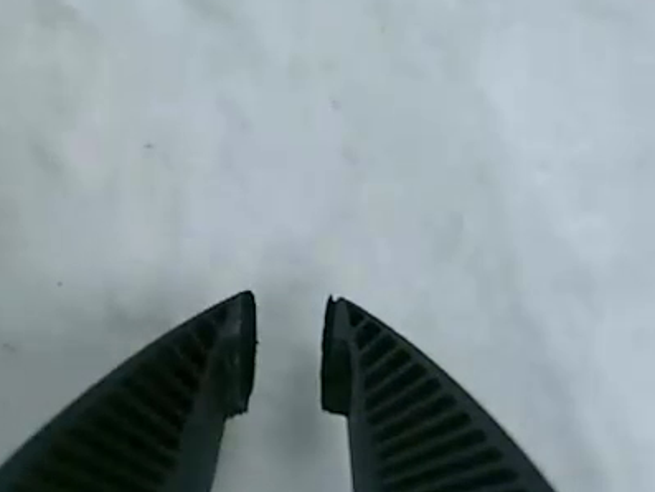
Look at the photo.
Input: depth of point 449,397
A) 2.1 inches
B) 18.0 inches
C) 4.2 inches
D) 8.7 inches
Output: C)
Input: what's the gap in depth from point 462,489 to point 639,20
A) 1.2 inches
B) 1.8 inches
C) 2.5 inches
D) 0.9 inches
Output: C)
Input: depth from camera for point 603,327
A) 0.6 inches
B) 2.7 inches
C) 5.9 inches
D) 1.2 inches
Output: C)
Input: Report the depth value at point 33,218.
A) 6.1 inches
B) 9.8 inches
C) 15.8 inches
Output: A)
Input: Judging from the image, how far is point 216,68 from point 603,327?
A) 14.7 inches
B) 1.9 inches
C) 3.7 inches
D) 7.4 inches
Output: C)
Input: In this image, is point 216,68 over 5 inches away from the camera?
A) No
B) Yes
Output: B)
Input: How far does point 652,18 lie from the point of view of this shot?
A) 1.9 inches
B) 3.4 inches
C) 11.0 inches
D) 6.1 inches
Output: D)
